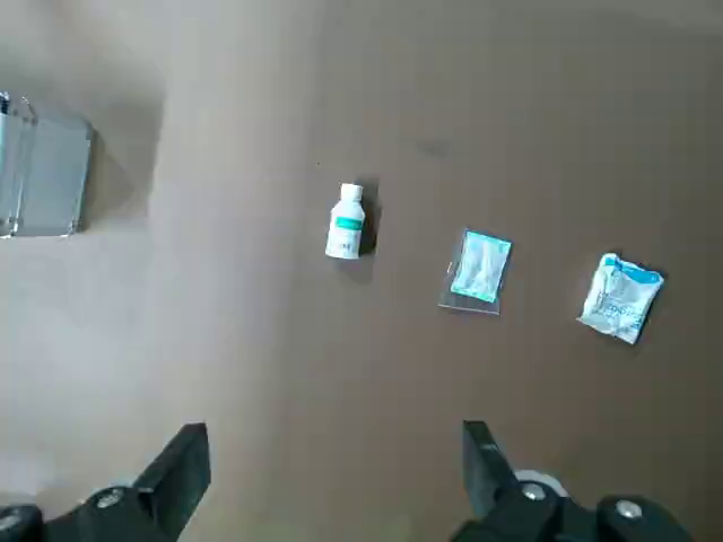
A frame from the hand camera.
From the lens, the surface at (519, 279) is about 62.5 centimetres away.
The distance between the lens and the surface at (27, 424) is 65.4 centimetres.
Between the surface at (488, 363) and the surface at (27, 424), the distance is 69.6 centimetres.
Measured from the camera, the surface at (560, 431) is 64.8 centimetres away.
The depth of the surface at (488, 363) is 63.8 centimetres.
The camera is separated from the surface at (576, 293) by 62.6 centimetres.
